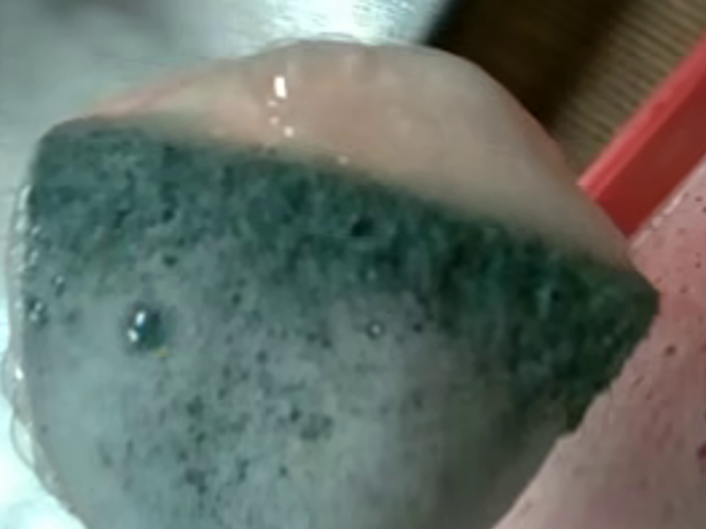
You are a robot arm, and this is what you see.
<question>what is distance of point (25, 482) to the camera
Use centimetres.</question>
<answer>Roughly 19 centimeters.</answer>
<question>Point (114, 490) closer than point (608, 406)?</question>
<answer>Yes.</answer>
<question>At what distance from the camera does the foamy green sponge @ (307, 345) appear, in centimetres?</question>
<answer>I'd estimate 7 centimeters.</answer>
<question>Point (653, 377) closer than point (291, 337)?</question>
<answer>No.</answer>
